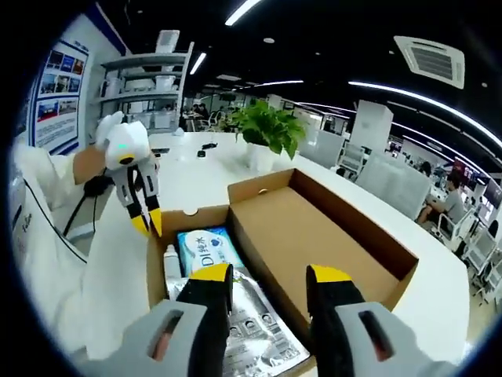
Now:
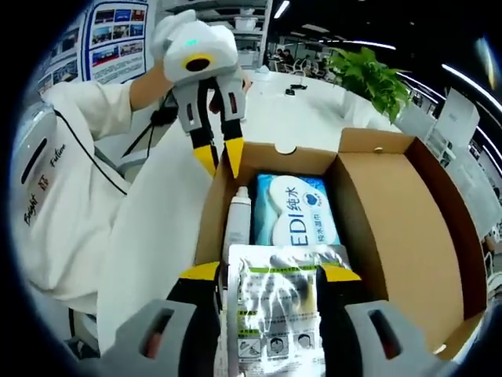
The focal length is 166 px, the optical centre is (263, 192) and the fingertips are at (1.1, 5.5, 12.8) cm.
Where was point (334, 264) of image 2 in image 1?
[238, 279]
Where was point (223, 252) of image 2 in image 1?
[166, 291]
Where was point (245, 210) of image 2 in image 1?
[174, 260]
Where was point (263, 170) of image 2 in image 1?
[180, 229]
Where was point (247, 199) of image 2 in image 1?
[174, 252]
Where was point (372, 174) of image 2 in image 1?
[259, 213]
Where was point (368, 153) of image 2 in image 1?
[255, 197]
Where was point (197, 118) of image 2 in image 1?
[129, 196]
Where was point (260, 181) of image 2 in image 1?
[179, 238]
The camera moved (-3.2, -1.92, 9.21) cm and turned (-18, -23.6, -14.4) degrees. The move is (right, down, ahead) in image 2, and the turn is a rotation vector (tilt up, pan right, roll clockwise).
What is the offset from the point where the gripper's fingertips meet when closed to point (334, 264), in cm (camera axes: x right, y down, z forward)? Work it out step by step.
Same point in image 1: (238, 279)
Lens distortion: noticeable, but triangulation still works here
With the camera's turn undone = (238, 279) rotated by (18, 23.6, 14.4) degrees = (293, 221)
Shift in y = 221 - 264 = -43 px
Pixels from centre = 221 - 192 = 29 px
Depth = (focal length * move down - pixels from centre * move ahead) / shift = (166 * (-1.92) - 29 * 9.21) / (-43) = (-318.72 - 267.09) / (-43) = -585.81 / (-43) = 13.6 cm
Right of the camera: about 6.7 cm
Down from the camera: about 6.8 cm
From the fingertips = (right, down, depth) - fingertips = (6.7, 6.8, 13.6) - (1.1, 5.5, 12.8) = (5.6, 1.3, 0.8) cm
Between the fingers? no
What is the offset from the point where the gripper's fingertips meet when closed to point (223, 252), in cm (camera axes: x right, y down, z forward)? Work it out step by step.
Same point in image 1: (166, 291)
Lens distortion: too large to triangulate
Depth: about 16.9 cm
Right of the camera: about -4.4 cm
Down from the camera: about 6.6 cm
From the fingertips = (right, down, depth) - fingertips = (-4.4, 6.6, 16.9) - (1.1, 5.5, 12.8) = (-5.5, 1.1, 4.1) cm
Between the fingers? no
